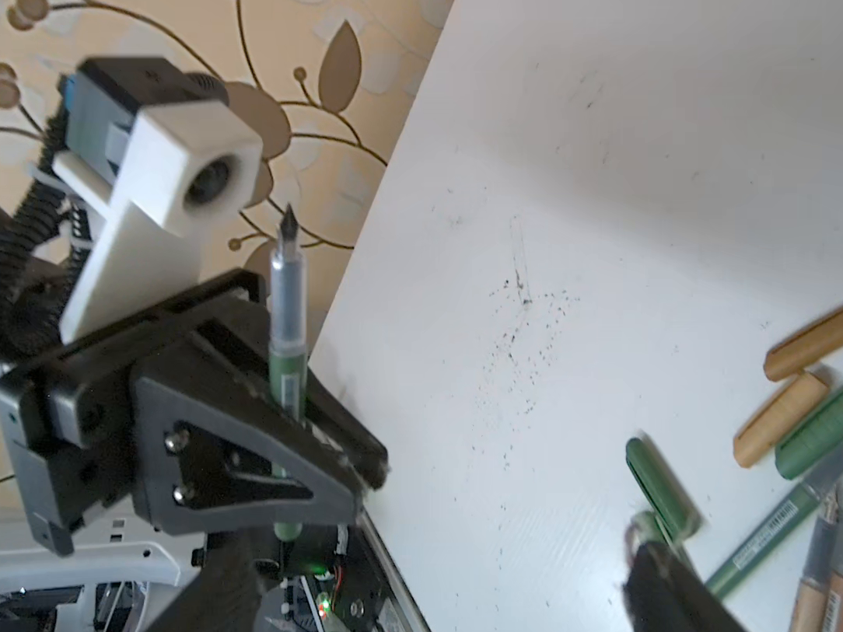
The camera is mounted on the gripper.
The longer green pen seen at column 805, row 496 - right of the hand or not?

Yes

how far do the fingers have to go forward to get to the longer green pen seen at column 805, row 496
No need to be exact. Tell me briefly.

The longer green pen seen at column 805, row 496: 5 inches.

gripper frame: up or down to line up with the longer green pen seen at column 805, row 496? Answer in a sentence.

Go down.

